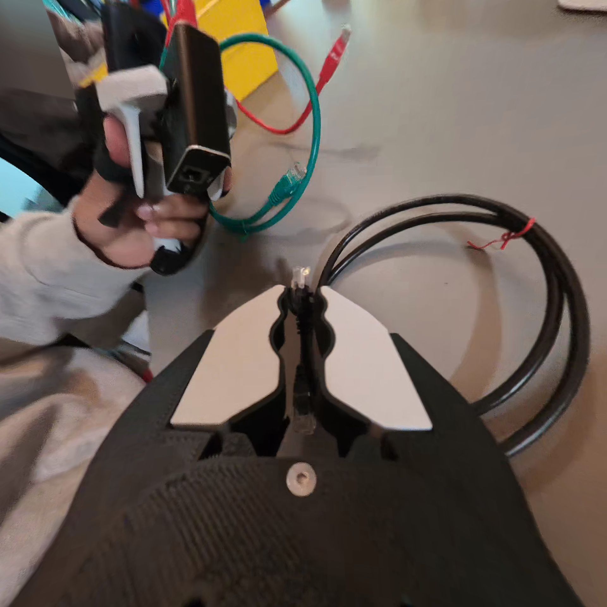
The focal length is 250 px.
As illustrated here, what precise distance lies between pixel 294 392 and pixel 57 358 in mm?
319

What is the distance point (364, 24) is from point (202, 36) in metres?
0.390

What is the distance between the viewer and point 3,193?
10.081 ft

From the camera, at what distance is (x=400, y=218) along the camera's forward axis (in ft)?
0.647

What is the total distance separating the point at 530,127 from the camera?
0.619 feet

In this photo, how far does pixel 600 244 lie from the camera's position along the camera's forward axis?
14.0 centimetres

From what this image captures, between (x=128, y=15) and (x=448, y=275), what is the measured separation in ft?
0.985

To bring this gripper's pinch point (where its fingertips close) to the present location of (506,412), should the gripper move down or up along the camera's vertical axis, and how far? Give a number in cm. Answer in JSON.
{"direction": "down", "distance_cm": 6.0}

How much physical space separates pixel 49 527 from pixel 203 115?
286 millimetres

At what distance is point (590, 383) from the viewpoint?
0.118 m

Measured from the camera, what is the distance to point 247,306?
11.0cm

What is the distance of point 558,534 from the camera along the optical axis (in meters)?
0.103

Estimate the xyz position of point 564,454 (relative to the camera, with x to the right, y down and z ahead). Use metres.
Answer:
(0.114, 0.066, 0.112)

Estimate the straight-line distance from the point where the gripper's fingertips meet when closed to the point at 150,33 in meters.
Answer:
0.245

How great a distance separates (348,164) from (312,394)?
0.216 meters

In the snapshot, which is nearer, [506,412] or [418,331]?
[506,412]

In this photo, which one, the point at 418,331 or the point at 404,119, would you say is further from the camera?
the point at 404,119

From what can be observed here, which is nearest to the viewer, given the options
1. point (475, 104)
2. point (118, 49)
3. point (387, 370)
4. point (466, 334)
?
point (387, 370)

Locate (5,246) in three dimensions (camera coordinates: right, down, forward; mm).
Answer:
(-257, -49, 219)

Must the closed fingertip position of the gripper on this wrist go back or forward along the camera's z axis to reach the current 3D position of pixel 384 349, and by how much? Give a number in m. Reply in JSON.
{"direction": "back", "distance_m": 0.057}

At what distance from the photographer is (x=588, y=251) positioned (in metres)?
0.141

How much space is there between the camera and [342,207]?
22.5 cm

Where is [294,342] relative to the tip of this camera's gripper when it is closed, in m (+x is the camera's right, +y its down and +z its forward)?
(-0.006, 0.035, 0.039)

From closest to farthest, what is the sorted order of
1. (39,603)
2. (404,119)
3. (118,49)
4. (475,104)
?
(39,603) → (118,49) → (475,104) → (404,119)

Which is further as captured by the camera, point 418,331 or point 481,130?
point 481,130

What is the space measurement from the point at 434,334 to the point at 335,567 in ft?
0.445

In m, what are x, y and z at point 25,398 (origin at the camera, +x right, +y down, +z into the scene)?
(-0.265, 0.091, 0.243)
